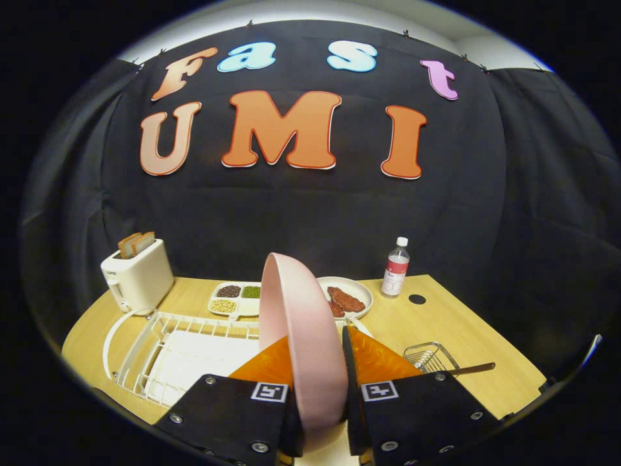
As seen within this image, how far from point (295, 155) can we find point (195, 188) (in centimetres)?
33.8

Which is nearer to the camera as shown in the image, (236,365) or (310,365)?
(310,365)

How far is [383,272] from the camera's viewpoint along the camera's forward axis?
2.398 ft

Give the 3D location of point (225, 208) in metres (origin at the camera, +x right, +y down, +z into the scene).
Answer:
(-0.267, -0.089, 0.626)

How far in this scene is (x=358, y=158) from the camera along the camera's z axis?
60.2 centimetres

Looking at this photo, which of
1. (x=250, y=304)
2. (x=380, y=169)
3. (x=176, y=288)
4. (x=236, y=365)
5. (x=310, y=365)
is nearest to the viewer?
(x=310, y=365)

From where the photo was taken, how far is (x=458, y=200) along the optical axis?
0.655 meters

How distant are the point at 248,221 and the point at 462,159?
32.29 inches

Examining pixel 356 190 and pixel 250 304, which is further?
pixel 356 190

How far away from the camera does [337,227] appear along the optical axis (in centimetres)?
67.0

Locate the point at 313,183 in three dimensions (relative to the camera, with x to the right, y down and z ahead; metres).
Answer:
(0.007, -0.170, 0.620)

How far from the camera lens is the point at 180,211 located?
24.23 inches

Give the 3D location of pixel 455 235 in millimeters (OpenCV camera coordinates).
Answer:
(563, 4, 691)

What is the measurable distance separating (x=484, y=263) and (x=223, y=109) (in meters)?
1.199

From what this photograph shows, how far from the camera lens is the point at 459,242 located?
0.694 meters

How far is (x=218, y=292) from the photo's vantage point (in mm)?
518

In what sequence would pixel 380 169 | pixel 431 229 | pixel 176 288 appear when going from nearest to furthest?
pixel 176 288 → pixel 380 169 → pixel 431 229

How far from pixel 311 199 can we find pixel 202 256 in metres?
0.435

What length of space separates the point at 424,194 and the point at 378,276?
0.380 meters

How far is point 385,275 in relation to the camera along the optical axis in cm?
54.5

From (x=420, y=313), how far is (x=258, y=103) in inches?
32.61

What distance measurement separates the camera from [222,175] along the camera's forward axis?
1.934 ft

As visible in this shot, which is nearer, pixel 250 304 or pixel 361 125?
pixel 250 304
